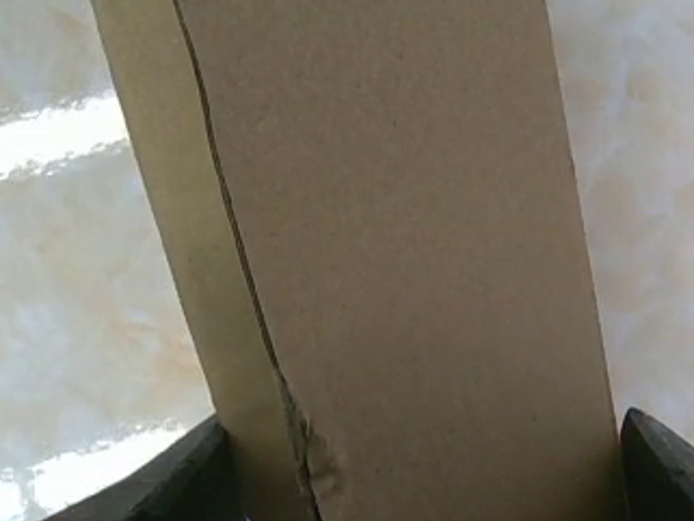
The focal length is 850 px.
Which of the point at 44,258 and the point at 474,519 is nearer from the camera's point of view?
the point at 474,519

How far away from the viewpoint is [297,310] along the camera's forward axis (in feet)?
0.35

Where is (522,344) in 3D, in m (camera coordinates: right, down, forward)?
(0.025, 0.012, 0.121)

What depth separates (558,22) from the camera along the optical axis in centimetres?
29.6

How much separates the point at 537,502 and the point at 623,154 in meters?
0.21

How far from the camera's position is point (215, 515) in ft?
0.39

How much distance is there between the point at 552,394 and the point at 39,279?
0.23 meters

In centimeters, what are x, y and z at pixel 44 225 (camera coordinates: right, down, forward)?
(-10.1, -1.1, 30.3)

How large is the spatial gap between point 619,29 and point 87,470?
249 millimetres

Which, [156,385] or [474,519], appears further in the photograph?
[156,385]

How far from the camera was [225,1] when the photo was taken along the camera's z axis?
0.347ft

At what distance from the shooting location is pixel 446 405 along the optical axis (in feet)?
0.38

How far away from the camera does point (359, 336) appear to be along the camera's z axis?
0.11 meters

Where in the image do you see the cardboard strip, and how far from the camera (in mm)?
[401,336], 113 mm

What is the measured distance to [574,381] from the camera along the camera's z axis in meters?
0.12

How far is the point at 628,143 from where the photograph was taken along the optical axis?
0.30 meters

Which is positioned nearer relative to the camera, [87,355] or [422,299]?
[422,299]

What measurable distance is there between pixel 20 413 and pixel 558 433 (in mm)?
242
